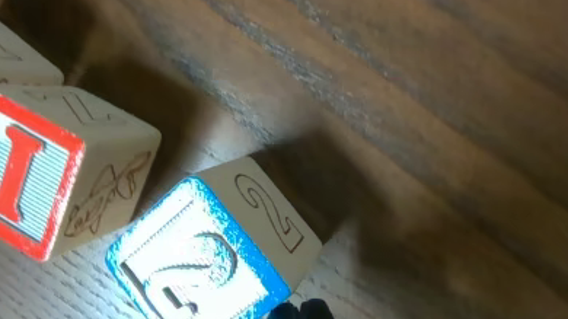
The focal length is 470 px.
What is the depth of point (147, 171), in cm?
12.3
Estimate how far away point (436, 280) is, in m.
0.110
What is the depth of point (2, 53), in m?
0.114
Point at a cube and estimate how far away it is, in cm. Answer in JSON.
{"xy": [56, 150], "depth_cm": 9.6}
